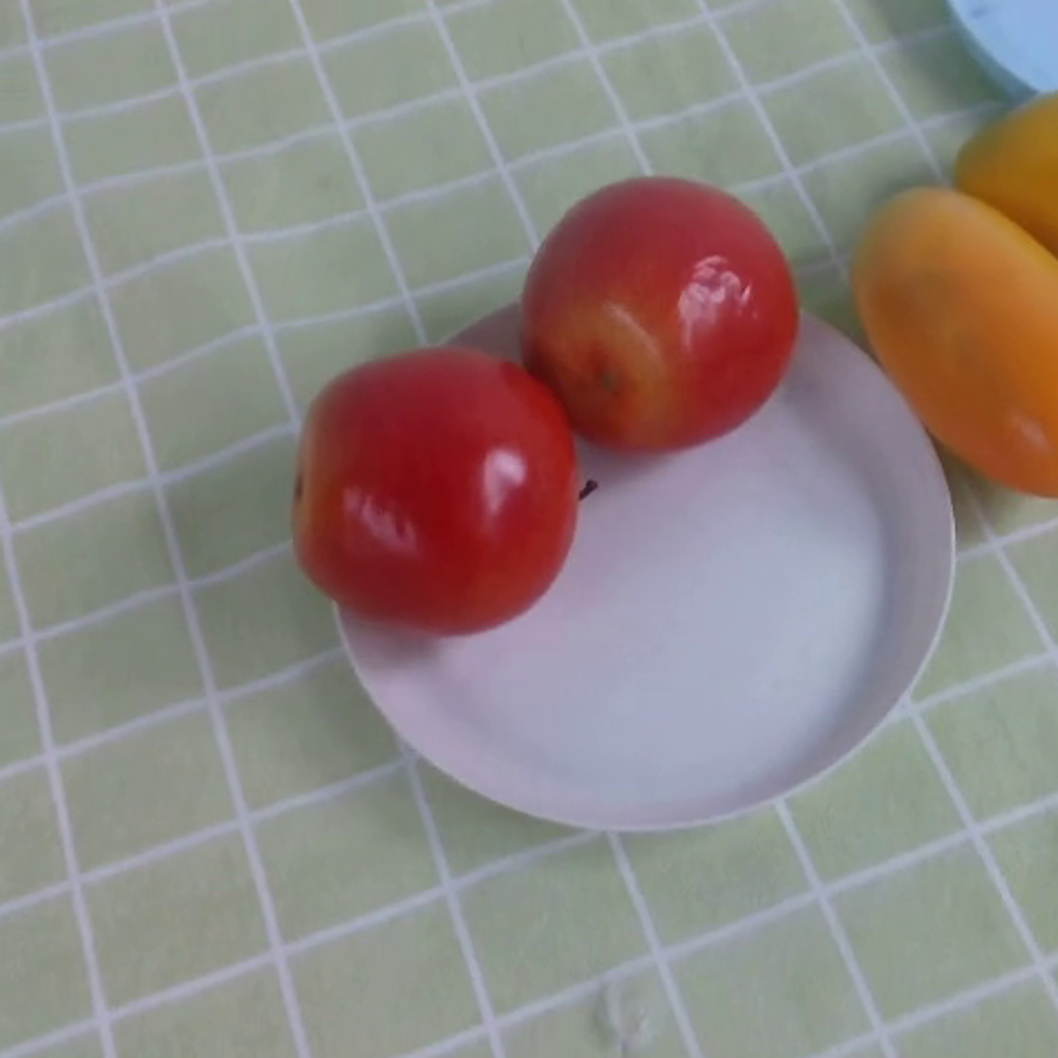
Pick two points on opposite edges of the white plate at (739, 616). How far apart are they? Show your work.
Physical size ≈ 17.5 cm
Opposite edges: (454, 777), (936, 455)
Apparent size = √((936 − 454)² + (777 − 455)²) = 580 px
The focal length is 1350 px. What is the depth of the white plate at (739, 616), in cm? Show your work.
Distance = focal length × physical size ÷ apparent size = 1350 × 17.5 ÷ 580 = 40.7 cm
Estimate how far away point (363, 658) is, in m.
0.40
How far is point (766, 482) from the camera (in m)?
0.44
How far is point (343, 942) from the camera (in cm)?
37.8
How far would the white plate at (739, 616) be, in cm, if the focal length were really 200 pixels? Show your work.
Distance = focal length × physical size ÷ apparent size = 200 × 17.5 ÷ 580 = 6.0 cm
